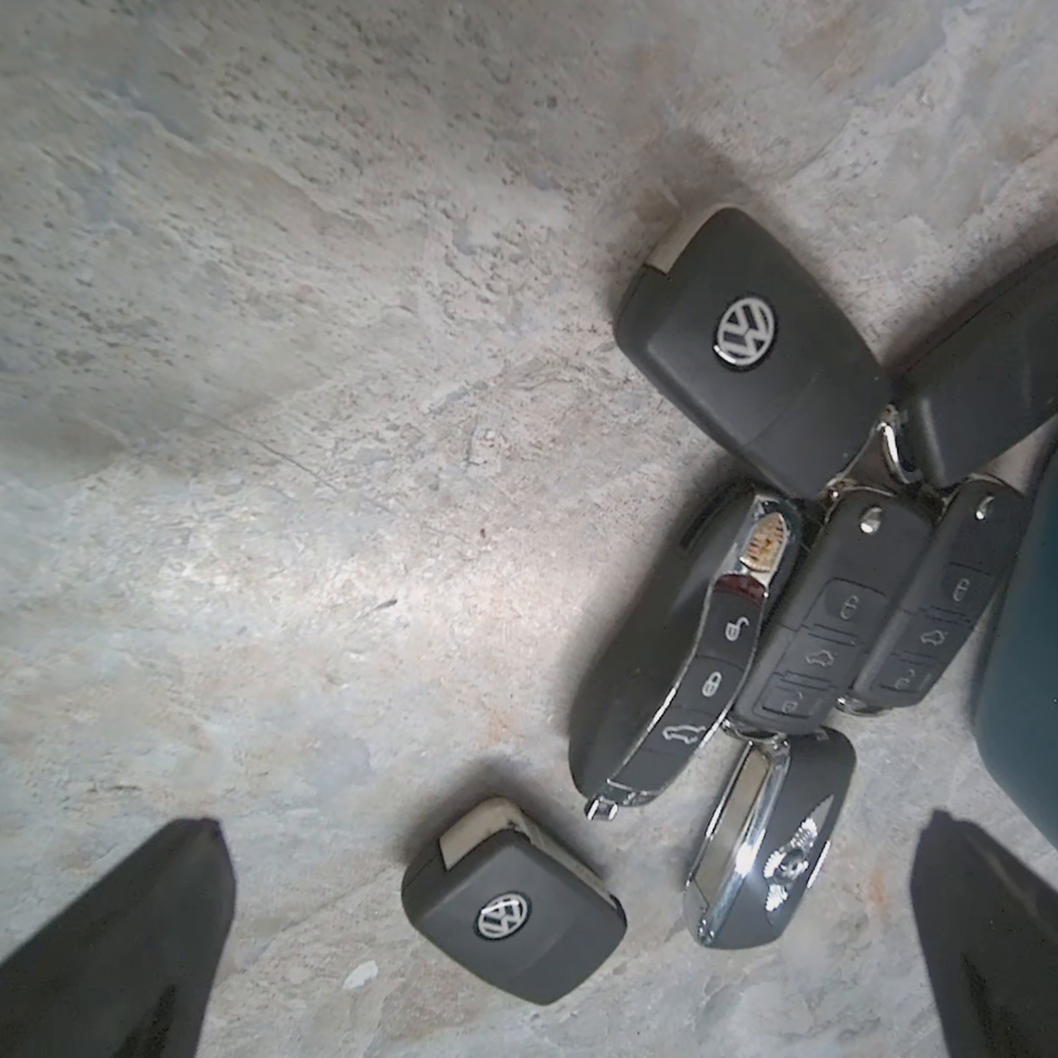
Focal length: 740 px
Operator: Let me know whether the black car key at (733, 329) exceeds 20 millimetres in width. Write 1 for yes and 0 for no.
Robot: 1
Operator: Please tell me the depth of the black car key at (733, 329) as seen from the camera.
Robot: 0.134 metres or so.
